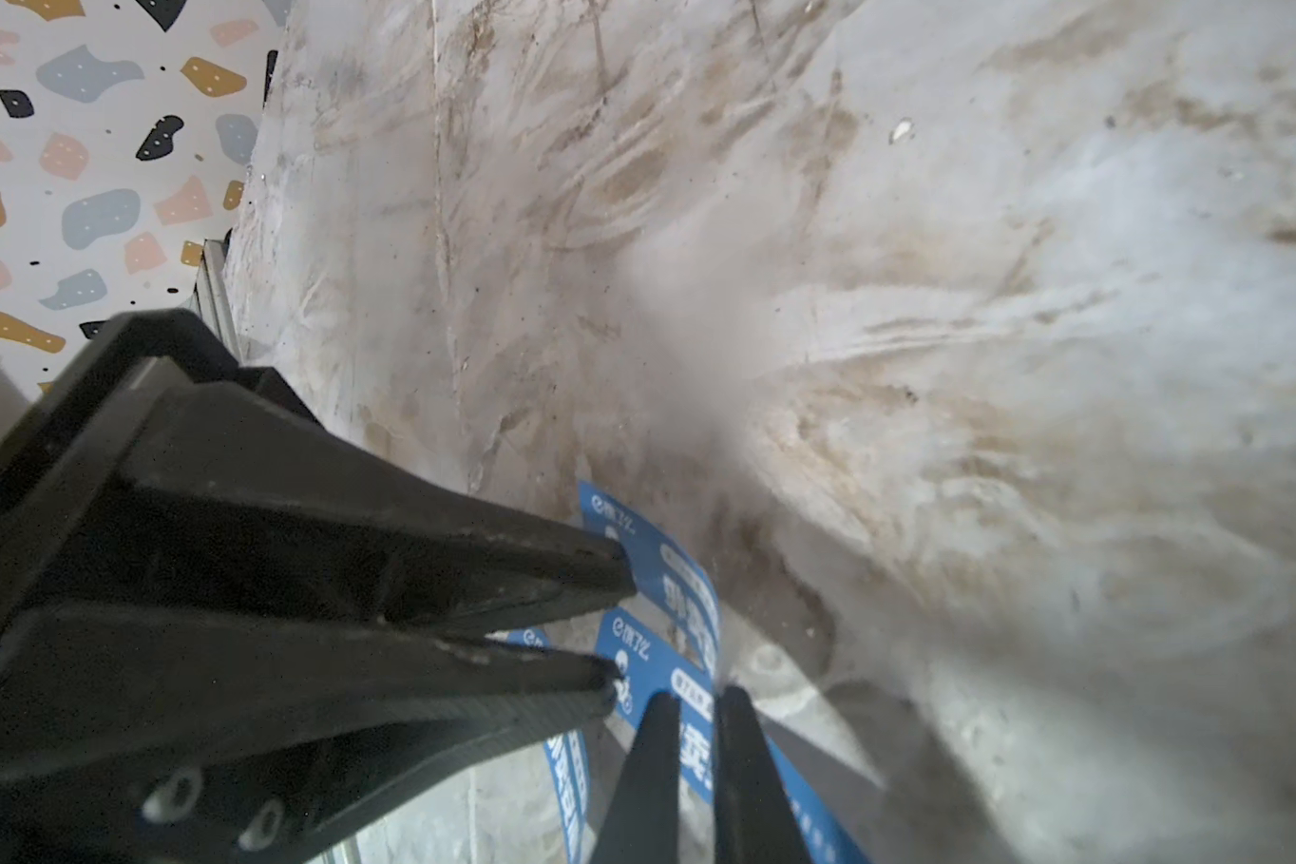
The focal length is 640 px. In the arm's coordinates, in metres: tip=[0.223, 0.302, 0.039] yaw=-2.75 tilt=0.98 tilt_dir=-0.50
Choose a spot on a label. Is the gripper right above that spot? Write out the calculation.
Label: at (692, 612)
Going straight down, the gripper lands at: (796, 694)
Error right in the picture ≈ -0.024 m
Error up in the picture ≈ 0.011 m
Picture right, in the arm's axes = (cos(yaw), sin(yaw)) = (cos(-2.75), sin(-2.75)) = (-0.924, -0.382)
Picture up, in the arm's axes = (-sin(yaw), cos(yaw)) = (0.382, -0.924)
Move = error right * picture right + error up * picture up = -0.024 * (-0.924, -0.382) + 0.011 * (0.382, -0.924) = (0.026, -0.001) m
Target = tip + move = (0.223, 0.302) + (0.026, -0.001) = (0.249, 0.301) m
Distance to move = sqrt(0.026^2 + (-0.001)^2) = 0.026 m
Lined up (within 0.02 m)? 0.026 >= 0.02, so no
